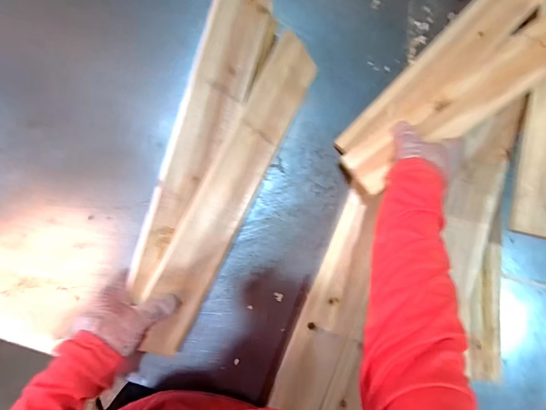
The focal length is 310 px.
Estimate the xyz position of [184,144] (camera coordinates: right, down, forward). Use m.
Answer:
(-0.114, -0.078, 0.399)

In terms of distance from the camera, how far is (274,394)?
0.48 meters

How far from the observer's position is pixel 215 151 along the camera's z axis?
16.81 inches

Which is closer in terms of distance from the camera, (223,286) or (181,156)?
(181,156)

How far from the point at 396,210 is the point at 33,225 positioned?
1.705 ft

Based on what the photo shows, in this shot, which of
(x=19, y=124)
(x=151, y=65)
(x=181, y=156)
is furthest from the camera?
(x=151, y=65)

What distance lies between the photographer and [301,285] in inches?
19.78

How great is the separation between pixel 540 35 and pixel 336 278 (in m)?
0.48

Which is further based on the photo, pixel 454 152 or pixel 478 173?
pixel 478 173

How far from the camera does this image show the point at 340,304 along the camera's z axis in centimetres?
49.0

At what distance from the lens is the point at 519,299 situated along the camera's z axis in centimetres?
54.6

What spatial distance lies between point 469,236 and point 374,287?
0.843 ft

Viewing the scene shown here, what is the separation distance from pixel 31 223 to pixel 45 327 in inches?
6.18

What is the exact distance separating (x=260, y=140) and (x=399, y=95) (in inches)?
9.28

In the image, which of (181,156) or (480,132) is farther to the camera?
(480,132)

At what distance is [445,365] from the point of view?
0.866 ft

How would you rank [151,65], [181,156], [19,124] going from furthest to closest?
[151,65], [19,124], [181,156]

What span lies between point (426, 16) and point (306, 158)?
32.2 cm

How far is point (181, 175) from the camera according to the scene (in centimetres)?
40.4

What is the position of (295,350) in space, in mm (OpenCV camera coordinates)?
(35, 228, 484)

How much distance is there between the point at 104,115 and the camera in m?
0.49

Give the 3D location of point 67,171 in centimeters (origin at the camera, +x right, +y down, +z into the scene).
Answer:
(-31.4, -5.0, 47.5)

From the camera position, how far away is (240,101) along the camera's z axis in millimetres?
436
